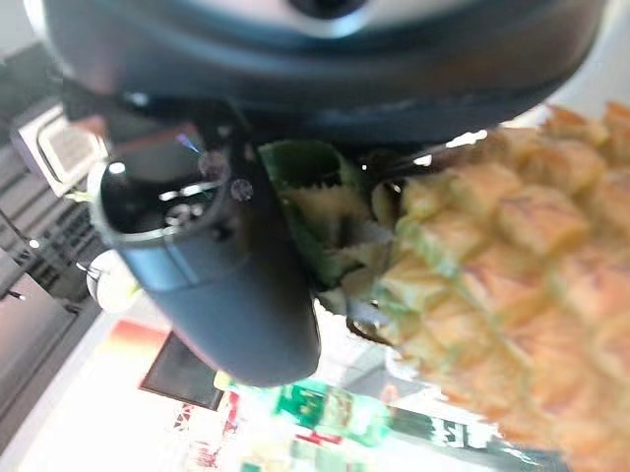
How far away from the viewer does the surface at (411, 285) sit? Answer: approx. 6.6 centimeters
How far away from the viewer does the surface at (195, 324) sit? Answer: approx. 6.9 centimeters
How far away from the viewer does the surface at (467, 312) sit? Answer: approx. 6.2 centimeters
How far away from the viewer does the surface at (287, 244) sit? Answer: approx. 7.1 centimeters
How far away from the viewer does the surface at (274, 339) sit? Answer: approx. 7.9 centimeters
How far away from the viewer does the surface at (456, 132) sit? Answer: approx. 6.0 centimeters
